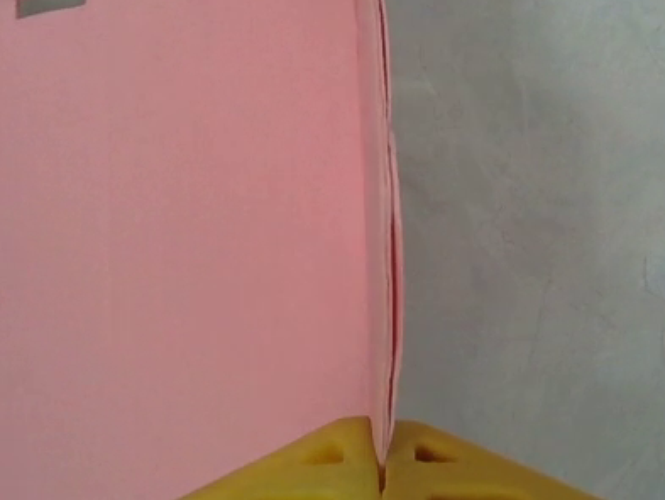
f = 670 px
> Of the two, the spot at pixel (80, 358) and the spot at pixel (540, 322), which is closest to the camera?
The spot at pixel (80, 358).
> At what distance from the camera does the spot at pixel (156, 97) appear?
14 centimeters.
> From this vantage point, how far off is the spot at pixel (148, 290)?
14 centimeters.
> If I'm looking through this camera, how far away is the spot at pixel (264, 385)?
13 centimeters.
> Estimate how far from the lens the spot at pixel (300, 399) is.
13 centimeters.
> What's the depth of the spot at pixel (298, 104) in this frame?
14 centimeters.
> Could you tell me how far apart the spot at pixel (80, 358) and the spot at pixel (540, 322) really are?
12 centimeters.
